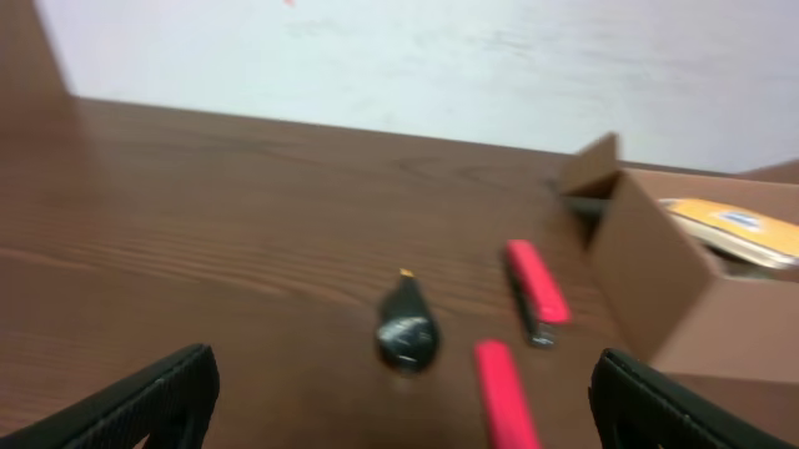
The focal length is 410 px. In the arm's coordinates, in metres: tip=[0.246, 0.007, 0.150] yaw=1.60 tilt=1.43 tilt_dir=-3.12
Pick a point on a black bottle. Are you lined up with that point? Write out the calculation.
Black bottle: at (408, 329)
Spot straight below the gripper: below the image
Error right in the image ≈ 0.016 m
Error up in the image ≈ 0.130 m
Image right, in the arm's axes = (cos(yaw), sin(yaw)) = (cos(1.60), sin(1.60)) = (-0.029, 1.000)
Image up, in the arm's axes = (-sin(yaw), cos(yaw)) = (-1.000, -0.029)
Move = error right * image right + error up * image up = 0.016 * (-0.029, 1.000) + 0.130 * (-1.000, -0.029) = (-0.130, 0.012) m
New position = tip + move = (0.246, 0.007) + (-0.130, 0.012) = (0.116, 0.019) m
Length of the move = sqrt((-0.130)^2 + 0.012^2) = 0.131 m
Lined up (within 0.02 m)? 0.131 >= 0.02, so no
